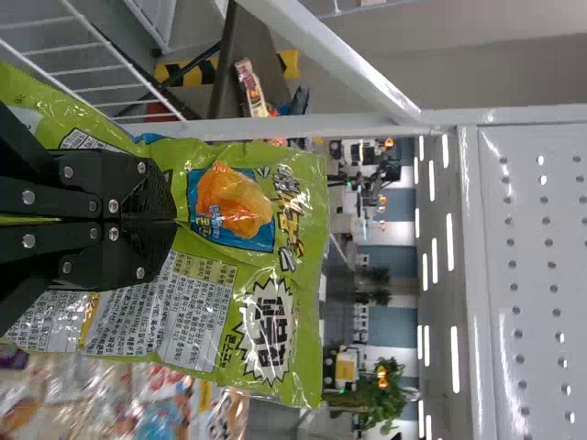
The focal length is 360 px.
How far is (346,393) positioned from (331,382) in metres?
0.323

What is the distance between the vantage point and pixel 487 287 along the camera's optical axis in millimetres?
256

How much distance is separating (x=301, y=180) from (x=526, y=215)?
0.173 metres

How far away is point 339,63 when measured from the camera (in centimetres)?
23.5

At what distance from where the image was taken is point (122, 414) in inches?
9.12

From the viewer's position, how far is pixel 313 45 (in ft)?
0.718

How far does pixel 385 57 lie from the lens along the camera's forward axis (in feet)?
5.654

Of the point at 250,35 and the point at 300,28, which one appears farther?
the point at 250,35

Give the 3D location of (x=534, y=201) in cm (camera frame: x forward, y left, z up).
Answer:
(26.6, -17.6, 1.2)

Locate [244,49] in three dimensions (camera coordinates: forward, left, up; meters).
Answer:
(1.238, 0.183, 0.580)

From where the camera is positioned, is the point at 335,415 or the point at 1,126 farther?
the point at 335,415

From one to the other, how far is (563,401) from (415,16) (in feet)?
5.990

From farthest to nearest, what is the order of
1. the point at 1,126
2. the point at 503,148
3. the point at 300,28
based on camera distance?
the point at 503,148, the point at 300,28, the point at 1,126

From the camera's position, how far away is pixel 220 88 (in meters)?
1.075

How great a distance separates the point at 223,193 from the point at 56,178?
0.247ft

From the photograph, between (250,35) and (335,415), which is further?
(335,415)

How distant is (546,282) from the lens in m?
0.249

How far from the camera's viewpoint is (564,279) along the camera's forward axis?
9.73 inches

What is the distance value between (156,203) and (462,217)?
22.1 cm

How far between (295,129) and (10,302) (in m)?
0.260

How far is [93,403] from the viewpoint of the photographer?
227mm

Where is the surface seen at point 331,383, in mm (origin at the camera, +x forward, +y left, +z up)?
(6563, -619, -3032)

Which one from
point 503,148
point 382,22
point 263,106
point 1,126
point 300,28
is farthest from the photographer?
point 382,22
